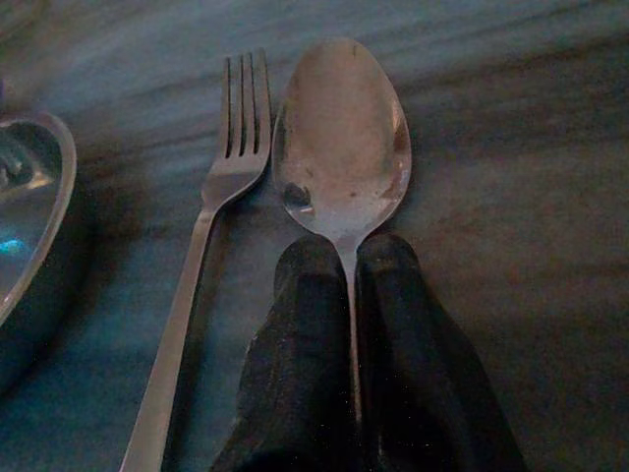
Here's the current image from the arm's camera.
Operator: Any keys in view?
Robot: no
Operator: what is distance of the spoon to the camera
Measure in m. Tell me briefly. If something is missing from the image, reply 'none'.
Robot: Roughly 0.117 m.
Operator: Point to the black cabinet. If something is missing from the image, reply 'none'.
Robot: none
